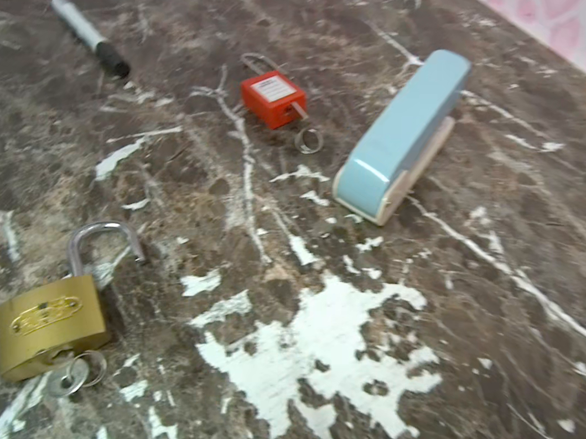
The vector from the brass padlock @ [51, 324] to the marker @ [89, 36] has a length of 11 inches.
In this image, the marker @ [89, 36] is behind the brass padlock @ [51, 324] by roughly 7 inches.
Between point [275, 344] and point [111, 263], the distance is 5 inches.
The image puts point [275, 344] at a depth of 9 inches.
Of point [111, 263] and point [307, 166], the one with the larger depth is point [307, 166].
